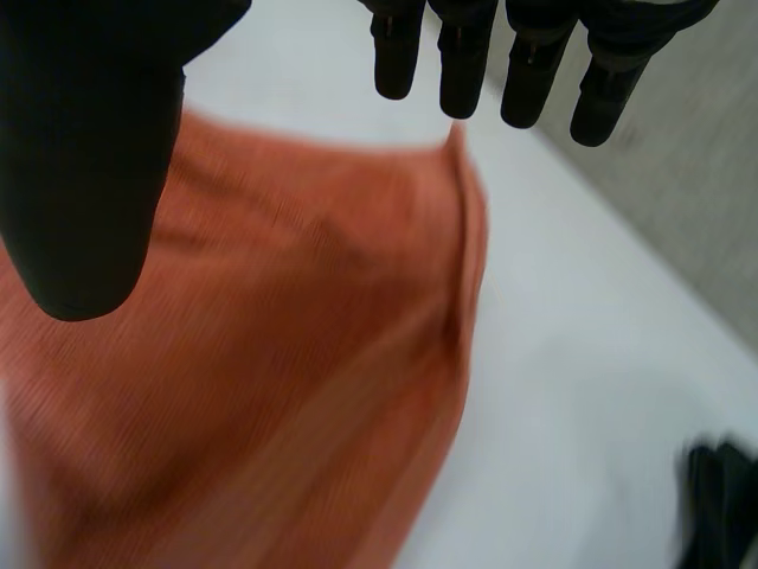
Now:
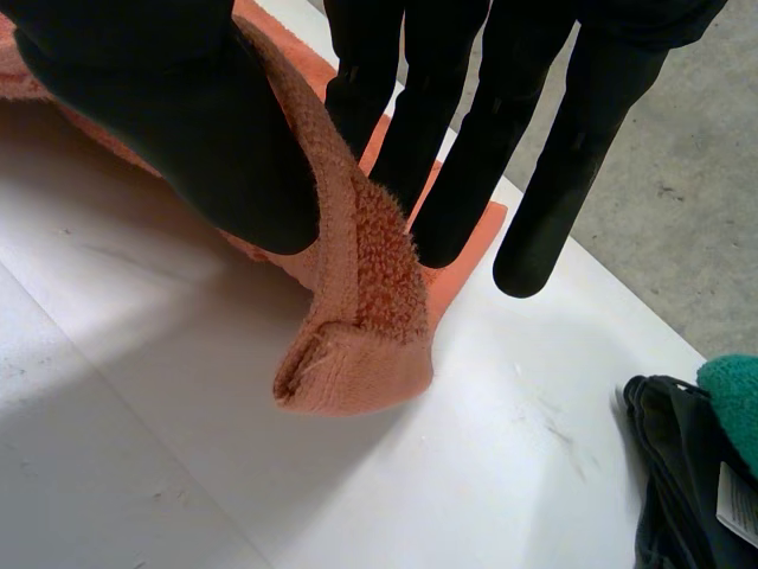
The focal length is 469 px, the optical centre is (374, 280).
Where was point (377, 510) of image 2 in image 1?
[469, 507]
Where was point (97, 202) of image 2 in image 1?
[304, 281]
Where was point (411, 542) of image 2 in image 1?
[489, 532]
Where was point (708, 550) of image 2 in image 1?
out of view
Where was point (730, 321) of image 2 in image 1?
out of view
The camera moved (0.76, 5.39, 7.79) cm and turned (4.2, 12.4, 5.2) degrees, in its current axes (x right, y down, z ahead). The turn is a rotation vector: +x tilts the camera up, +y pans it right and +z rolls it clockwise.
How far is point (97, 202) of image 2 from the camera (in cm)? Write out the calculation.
Same point in image 1: (304, 281)
Lens distortion: small
Without the rotation = (304, 281) rotated by (-4.2, -12.4, -5.2) degrees = (197, 328)
Parallax in y = 328 - 202 = 126 px
Pixels from centre = 328 - 280 = 48 px
Depth = (focal length * move down - pixels from centre * move ahead) / parallax = (469 * 5.39 - 48 * 7.79) / 126 = (2527.91 - 373.92) / 126 = 2153.99 / 126 = 17.1 cm
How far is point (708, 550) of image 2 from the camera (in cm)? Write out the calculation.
Same point in image 1: out of view, so can't triangulate
Estimated depth ~ 19.3 cm
